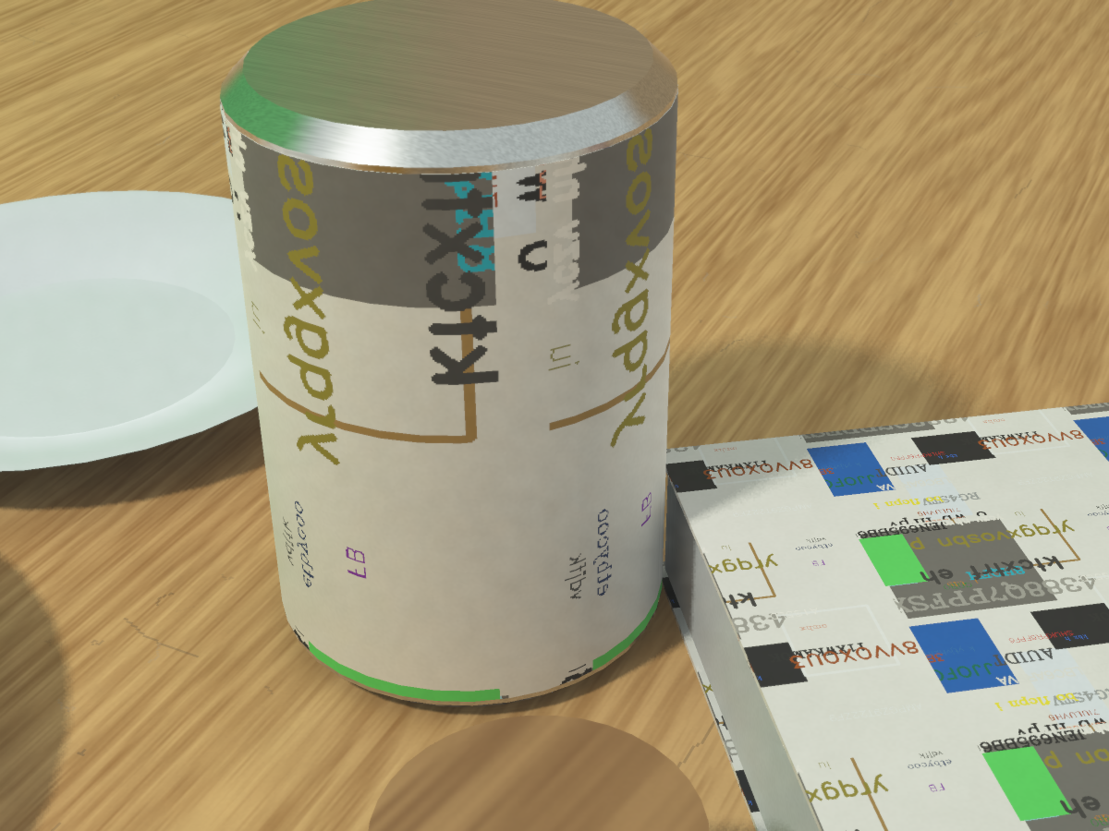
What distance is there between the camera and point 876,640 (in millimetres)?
260

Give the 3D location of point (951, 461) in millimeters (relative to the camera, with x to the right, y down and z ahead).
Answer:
(75, 9, 304)

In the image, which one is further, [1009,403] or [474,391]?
[1009,403]

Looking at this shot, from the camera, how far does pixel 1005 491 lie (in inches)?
11.63

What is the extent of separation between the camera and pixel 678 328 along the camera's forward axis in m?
0.409

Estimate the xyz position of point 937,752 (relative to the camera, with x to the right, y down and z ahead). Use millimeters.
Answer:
(57, 50, 238)

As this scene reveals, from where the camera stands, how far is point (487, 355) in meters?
0.246

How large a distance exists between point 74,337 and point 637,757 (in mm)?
234

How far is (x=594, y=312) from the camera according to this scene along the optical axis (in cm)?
25.1

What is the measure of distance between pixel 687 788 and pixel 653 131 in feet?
0.326

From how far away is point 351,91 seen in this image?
0.244 meters

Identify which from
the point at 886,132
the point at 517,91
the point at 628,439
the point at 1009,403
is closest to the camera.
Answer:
the point at 517,91

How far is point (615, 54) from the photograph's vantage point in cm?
25.8

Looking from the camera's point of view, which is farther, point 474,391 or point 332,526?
point 332,526

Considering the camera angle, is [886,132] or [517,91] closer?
[517,91]

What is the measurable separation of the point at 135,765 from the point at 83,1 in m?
0.452

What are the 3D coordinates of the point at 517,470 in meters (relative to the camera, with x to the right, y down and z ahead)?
(-0.006, 0.009, 0.258)

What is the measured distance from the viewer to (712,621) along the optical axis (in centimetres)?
28.4

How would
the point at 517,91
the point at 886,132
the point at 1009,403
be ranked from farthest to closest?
the point at 886,132, the point at 1009,403, the point at 517,91

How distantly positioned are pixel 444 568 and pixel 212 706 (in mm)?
56

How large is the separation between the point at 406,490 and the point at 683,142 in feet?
0.923

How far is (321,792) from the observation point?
271 millimetres

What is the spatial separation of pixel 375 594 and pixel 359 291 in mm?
58
